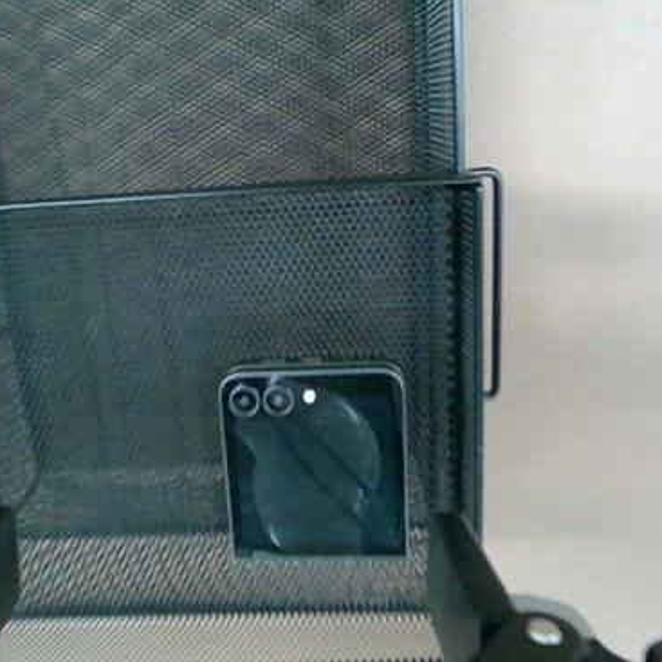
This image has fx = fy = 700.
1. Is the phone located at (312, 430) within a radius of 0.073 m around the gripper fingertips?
no
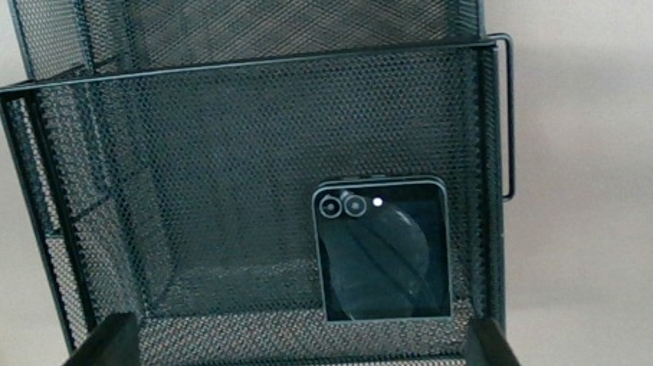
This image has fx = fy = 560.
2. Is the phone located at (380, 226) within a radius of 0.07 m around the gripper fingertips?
no
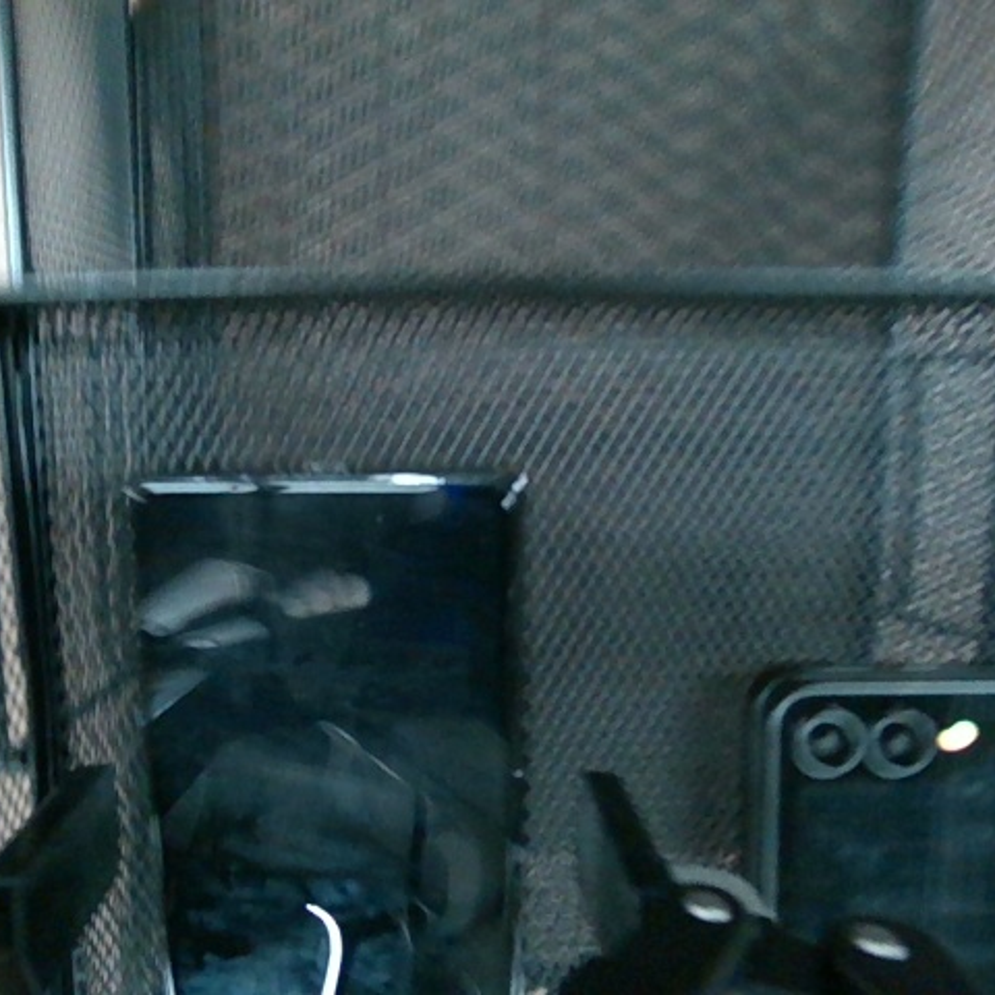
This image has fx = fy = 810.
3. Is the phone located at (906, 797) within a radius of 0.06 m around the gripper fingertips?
no
